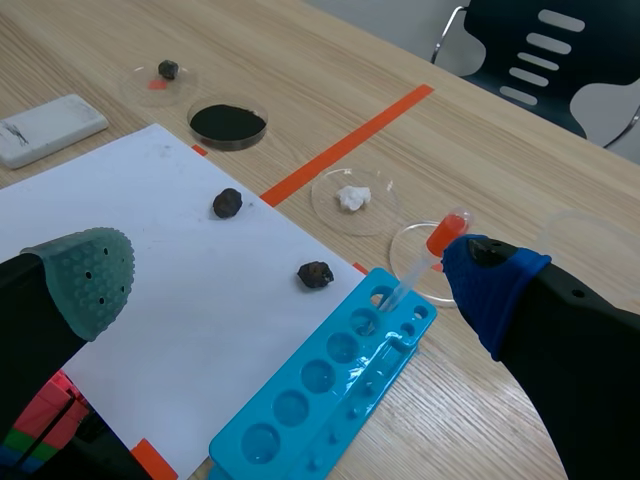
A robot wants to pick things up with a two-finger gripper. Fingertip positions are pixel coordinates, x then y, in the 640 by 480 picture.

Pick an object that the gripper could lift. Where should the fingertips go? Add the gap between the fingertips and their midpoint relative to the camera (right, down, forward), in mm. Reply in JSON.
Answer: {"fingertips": [[202, 209], [252, 205]], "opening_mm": 46, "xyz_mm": [-92, -29, 368]}

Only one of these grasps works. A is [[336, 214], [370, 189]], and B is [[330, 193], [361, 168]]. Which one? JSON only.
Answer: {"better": "A", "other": "slips"}

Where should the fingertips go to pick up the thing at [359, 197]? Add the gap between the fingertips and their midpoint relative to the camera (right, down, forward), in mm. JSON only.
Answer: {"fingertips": [[325, 193], [378, 207]], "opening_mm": 55, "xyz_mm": [26, -38, 396]}

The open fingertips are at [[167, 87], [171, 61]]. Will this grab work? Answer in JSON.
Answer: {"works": true}

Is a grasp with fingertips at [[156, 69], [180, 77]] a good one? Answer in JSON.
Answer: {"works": true}

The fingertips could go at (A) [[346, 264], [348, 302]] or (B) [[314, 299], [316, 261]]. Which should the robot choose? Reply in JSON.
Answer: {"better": "B", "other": "misses"}

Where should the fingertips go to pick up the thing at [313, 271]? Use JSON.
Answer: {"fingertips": [[315, 301], [317, 259]]}

